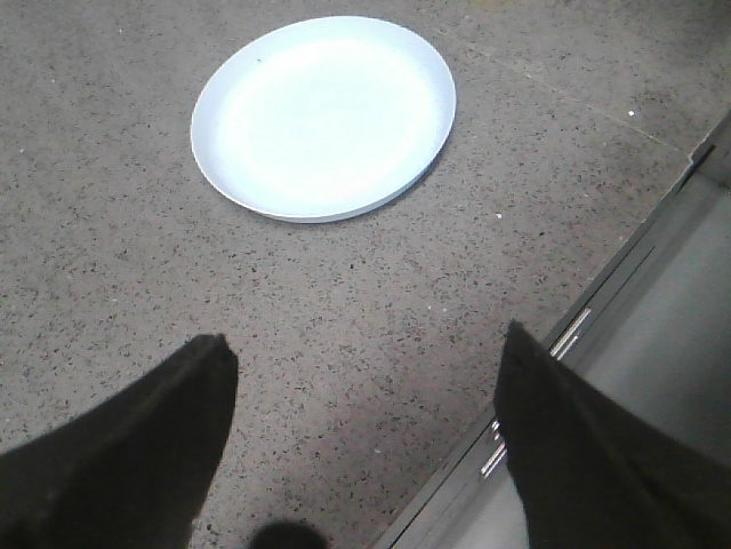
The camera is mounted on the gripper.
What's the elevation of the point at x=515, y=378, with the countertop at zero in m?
0.184

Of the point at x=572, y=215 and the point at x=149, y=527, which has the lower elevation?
point at x=572, y=215

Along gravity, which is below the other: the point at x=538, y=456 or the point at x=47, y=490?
point at x=538, y=456

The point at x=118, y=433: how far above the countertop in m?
0.220

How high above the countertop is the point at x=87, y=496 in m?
0.224

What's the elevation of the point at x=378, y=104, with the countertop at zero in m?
0.000

